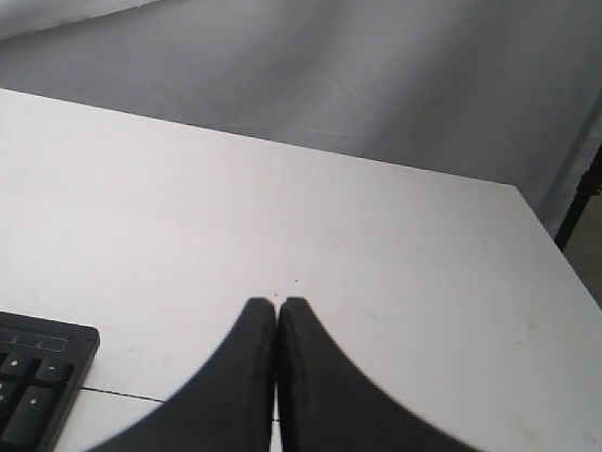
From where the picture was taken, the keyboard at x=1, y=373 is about 291 millimeters away.
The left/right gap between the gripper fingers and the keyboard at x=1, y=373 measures 143 millimeters left.
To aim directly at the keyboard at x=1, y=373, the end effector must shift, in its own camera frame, down.
